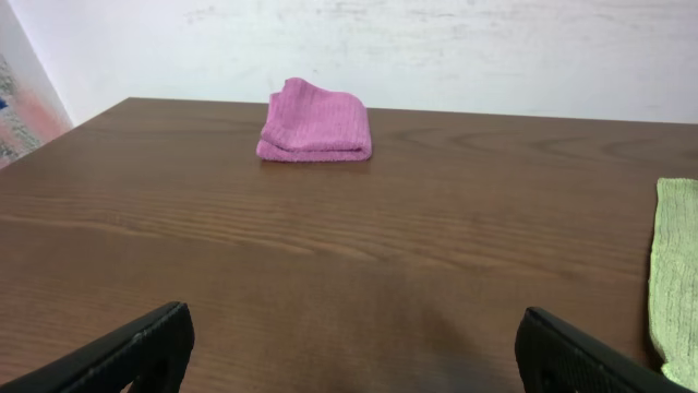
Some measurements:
[request] In order to align with the cloth @ (x=316, y=127), should the arm translate left or right?
[reply] Left
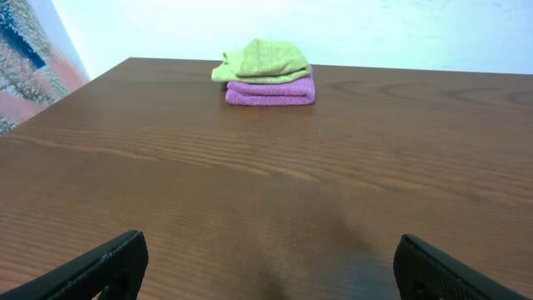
[request] In order to align with the purple cloth @ (x=293, y=92), should the arm translate left or right?
[reply] Right
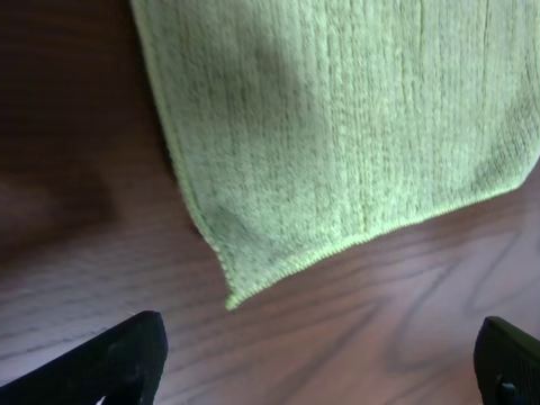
[request] In order to align with the lime-green cloth @ (x=353, y=108), should the arm translate left or right?
[reply] Right
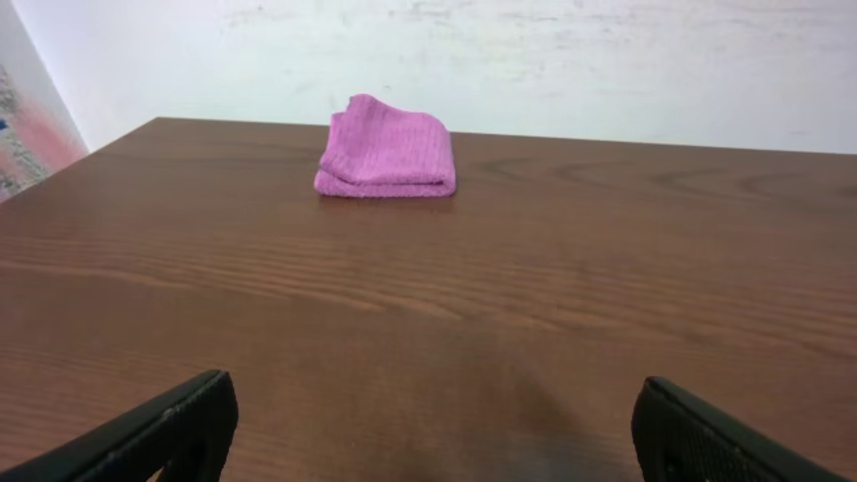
[request] In order to align with the purple cloth @ (x=388, y=153), should the arm translate left or right?
[reply] Left
